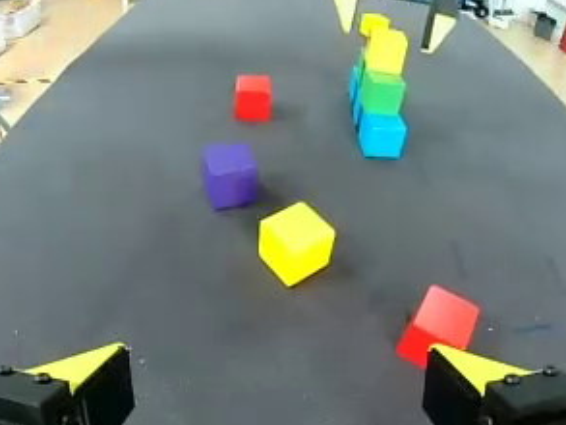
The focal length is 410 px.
Query: Going to the yellow cube seen at (294,236) after the blue cube seen at (381,134), would the gripper head left or right?
Result: left
Query: Were this image turned on its side counterclockwise, would the purple cube seen at (230,172) be shown above or below the red cube seen at (445,319)?
Result: below
Query: Does the left side of the frame lie nearer to the blue cube seen at (381,134) than the right side does?
Result: no
